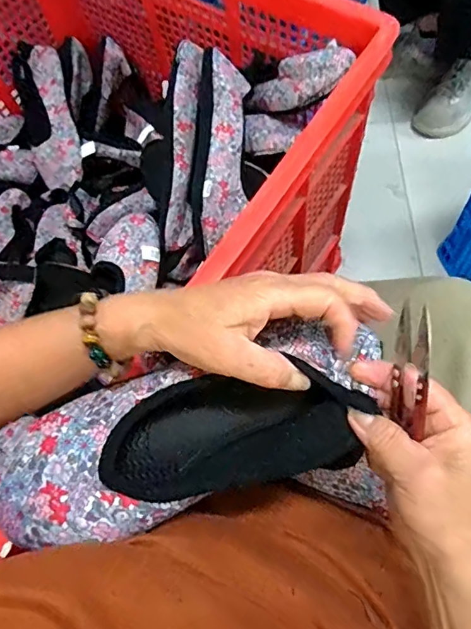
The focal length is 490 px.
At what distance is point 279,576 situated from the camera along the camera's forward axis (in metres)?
0.278

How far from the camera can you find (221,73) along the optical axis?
0.619m

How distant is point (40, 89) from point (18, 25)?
10.7 centimetres

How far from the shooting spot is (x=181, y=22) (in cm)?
79.5

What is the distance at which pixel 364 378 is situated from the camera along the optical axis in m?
0.281

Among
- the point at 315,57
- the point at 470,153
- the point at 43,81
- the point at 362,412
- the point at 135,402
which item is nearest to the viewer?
the point at 362,412

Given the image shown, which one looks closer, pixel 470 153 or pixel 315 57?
pixel 315 57

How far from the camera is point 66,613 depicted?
0.713ft

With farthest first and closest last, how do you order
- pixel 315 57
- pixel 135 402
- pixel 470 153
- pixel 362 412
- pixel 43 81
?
pixel 470 153 > pixel 43 81 > pixel 315 57 > pixel 135 402 > pixel 362 412

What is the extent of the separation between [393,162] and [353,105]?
697 mm

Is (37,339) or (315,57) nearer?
(37,339)

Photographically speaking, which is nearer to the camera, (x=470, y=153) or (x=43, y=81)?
(x=43, y=81)

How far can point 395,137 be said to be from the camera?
1.252 metres

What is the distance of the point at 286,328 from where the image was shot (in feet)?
1.079

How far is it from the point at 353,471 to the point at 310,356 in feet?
0.349

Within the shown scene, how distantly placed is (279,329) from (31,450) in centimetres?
17.5

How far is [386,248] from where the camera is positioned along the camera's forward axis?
3.865 ft

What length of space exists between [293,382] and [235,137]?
0.419m

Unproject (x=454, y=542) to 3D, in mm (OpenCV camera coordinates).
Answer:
(115, 119, 249)

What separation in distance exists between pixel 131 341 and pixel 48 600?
137mm

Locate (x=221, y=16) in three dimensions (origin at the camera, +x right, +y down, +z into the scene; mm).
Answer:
(-20, -446, 745)

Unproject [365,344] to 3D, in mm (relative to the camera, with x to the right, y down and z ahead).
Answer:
(81, 19, 301)

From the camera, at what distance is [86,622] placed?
0.705 feet
